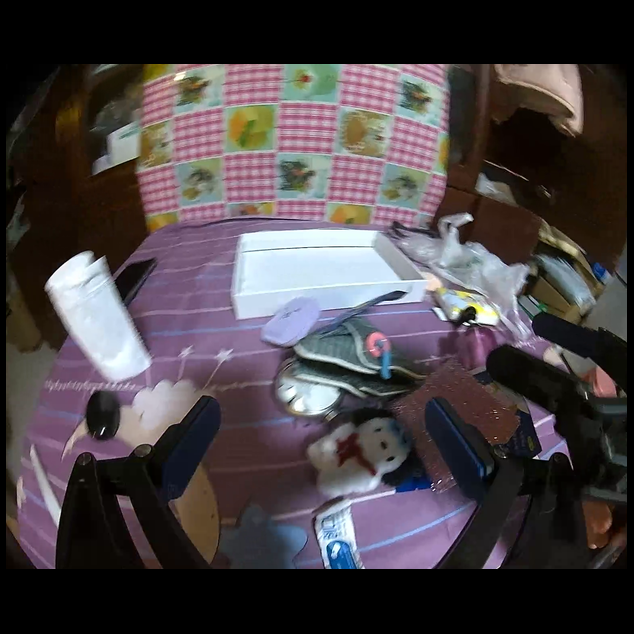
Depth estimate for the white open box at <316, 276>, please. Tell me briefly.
Looks like 39.2 cm.
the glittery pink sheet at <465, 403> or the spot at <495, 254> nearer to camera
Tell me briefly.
I'd say the glittery pink sheet at <465, 403>.
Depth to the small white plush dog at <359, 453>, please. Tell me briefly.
It's 15.3 cm away.
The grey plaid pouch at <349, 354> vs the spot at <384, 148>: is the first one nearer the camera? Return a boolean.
True
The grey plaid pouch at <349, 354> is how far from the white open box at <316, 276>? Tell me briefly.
About 21.8 cm, straight-line.
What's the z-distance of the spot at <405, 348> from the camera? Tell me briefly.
It's about 28.2 cm away.
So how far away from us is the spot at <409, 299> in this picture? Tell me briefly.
I'd say 34.6 cm.
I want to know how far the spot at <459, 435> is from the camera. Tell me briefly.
Estimated at 7.2 cm.
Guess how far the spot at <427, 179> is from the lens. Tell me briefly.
Around 50.9 cm.
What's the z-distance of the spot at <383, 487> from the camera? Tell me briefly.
Estimated at 16.0 cm.
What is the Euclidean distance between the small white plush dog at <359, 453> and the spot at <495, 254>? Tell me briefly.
I get 84.7 cm.
